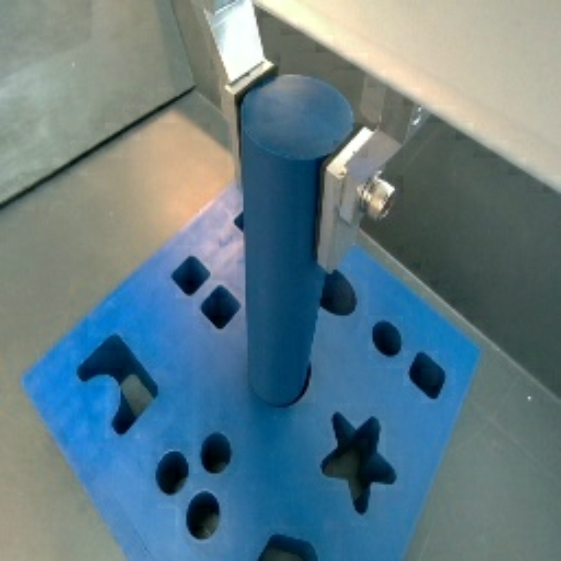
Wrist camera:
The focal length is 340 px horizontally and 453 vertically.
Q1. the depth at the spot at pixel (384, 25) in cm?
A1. Approx. 8 centimetres

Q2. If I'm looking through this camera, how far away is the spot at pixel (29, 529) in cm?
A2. Approx. 22 centimetres

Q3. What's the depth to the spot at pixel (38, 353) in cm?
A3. Approx. 28 centimetres

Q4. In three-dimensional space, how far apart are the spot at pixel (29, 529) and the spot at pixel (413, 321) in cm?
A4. Approx. 29 centimetres

